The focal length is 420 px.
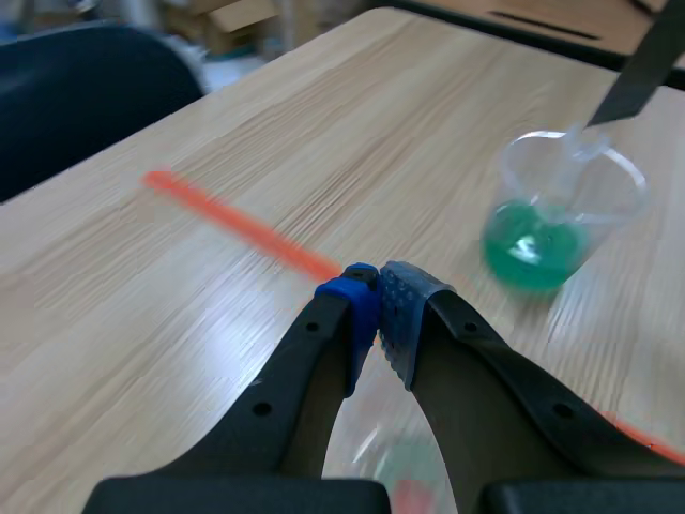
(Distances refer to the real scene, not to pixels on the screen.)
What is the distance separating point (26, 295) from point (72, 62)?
25.4 cm

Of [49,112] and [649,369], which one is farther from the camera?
[49,112]

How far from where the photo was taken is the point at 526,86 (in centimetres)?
54.4

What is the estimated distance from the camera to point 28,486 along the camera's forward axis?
217 millimetres

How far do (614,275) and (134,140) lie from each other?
17.96 inches

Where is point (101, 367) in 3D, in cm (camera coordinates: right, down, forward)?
(-15.3, 6.4, 26.2)

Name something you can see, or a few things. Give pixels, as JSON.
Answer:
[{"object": "green beaker", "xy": [557, 214]}]

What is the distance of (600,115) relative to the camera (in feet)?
0.80

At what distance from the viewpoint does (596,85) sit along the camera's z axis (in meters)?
0.56

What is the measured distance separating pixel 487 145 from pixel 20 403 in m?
0.45

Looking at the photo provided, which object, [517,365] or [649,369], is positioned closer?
[517,365]

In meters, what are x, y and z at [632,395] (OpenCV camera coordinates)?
(0.185, 0.084, 0.269)

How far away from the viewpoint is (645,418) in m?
0.26

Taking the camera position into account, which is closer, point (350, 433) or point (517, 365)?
point (517, 365)

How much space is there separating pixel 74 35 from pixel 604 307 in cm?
53.9

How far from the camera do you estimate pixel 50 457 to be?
22.6 cm

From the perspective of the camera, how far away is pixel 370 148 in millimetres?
433

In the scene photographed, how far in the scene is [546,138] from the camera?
30.5cm
